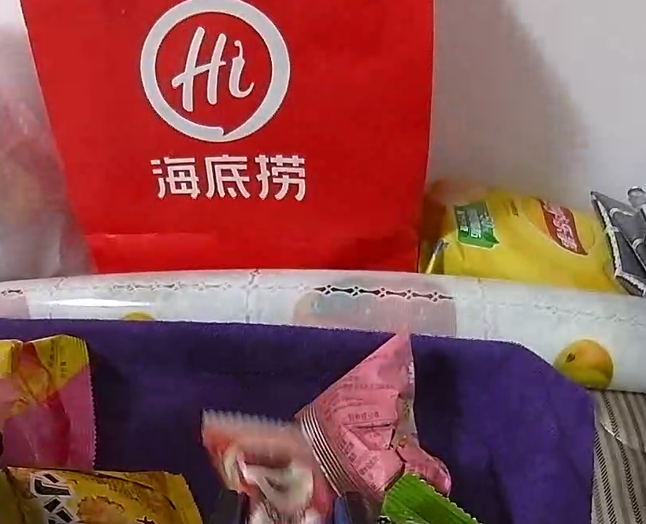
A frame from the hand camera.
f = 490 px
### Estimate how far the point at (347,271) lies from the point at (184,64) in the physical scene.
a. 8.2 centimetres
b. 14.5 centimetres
b.

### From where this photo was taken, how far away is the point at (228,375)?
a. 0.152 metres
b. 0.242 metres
b.

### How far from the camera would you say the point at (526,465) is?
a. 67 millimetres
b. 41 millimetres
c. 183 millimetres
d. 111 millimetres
c.

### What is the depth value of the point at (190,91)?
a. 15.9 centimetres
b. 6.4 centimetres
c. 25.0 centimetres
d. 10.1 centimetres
c.

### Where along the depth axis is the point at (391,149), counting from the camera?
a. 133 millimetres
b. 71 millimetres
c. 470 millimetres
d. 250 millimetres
d.

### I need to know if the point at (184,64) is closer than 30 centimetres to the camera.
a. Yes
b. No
a.

